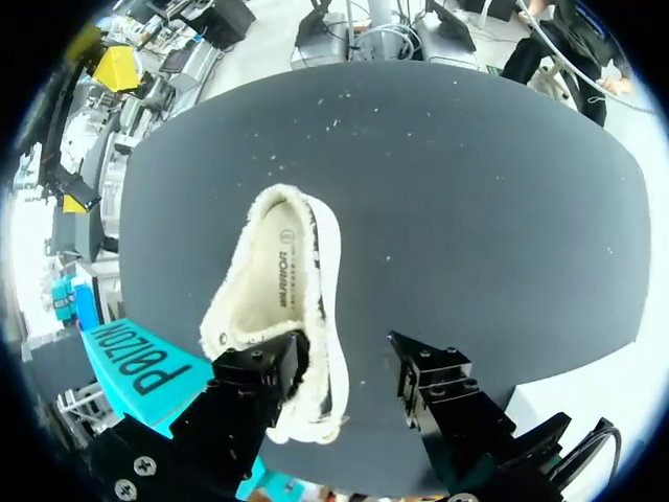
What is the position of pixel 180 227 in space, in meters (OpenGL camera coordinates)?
(-0.236, 0.046, -0.252)

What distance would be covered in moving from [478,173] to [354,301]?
173mm

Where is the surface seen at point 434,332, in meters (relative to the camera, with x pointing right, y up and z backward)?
(0.086, -0.070, -0.191)

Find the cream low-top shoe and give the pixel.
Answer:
(329,302)

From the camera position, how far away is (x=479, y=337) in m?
0.182

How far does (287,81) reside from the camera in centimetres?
20.3

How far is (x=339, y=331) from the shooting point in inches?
8.32

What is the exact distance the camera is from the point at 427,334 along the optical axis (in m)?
0.193

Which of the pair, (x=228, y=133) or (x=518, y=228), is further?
(x=228, y=133)

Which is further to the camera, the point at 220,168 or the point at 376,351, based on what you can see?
the point at 220,168

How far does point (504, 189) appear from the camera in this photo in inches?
6.53

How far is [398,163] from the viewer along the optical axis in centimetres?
18.7

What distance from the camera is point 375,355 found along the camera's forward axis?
0.205 meters

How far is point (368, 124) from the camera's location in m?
0.189

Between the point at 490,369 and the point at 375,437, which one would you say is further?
the point at 375,437

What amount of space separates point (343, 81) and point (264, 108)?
100mm

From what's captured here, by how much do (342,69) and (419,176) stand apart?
163 mm

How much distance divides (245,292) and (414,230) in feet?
0.509
